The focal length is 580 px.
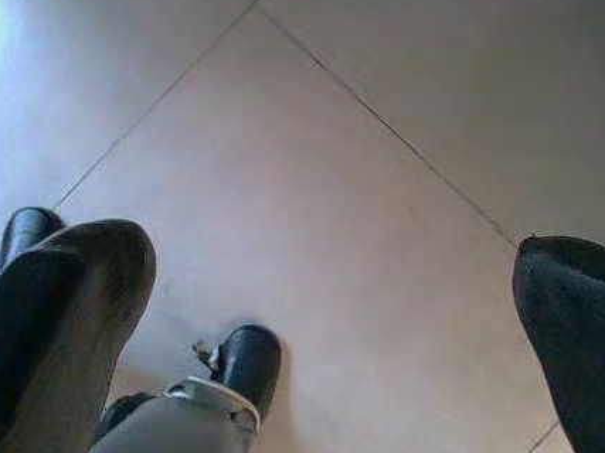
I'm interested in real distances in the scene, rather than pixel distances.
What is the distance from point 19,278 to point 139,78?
2.025ft

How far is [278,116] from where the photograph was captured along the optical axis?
638 mm

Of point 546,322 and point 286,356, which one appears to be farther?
point 286,356

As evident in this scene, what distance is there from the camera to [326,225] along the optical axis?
640mm

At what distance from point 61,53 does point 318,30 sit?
0.295 m

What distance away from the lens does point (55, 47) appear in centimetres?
64.2

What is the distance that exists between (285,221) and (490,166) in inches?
9.18

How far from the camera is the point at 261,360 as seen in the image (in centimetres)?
61.4

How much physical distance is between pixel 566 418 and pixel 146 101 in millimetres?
620

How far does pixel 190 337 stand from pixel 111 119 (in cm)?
26.4

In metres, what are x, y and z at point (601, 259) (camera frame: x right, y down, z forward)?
(0.041, 0.005, 0.080)

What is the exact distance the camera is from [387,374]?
2.098ft

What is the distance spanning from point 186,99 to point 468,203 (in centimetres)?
33.4

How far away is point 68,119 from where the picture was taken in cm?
64.7

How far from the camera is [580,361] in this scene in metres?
0.081

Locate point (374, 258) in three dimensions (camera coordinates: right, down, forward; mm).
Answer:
(79, 35, 638)

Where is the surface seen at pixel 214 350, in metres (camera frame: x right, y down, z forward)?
(-0.099, 0.139, 0.650)

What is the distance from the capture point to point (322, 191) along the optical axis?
63.9 cm

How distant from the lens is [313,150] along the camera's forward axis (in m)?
0.638

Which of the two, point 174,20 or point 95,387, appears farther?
point 174,20
